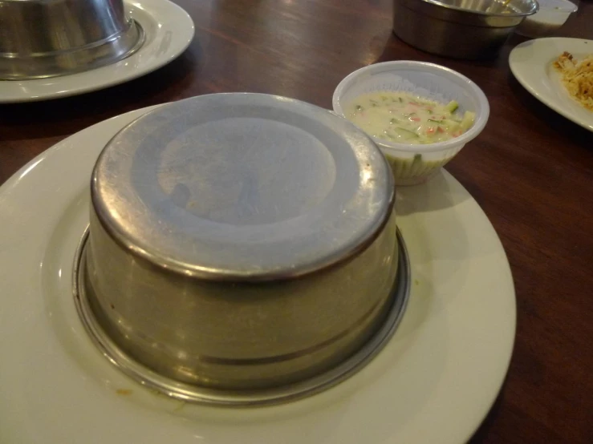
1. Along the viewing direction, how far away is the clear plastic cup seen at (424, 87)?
16.2 inches.
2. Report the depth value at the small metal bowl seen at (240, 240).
9.7 inches.
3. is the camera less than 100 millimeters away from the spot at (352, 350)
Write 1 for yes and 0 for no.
0
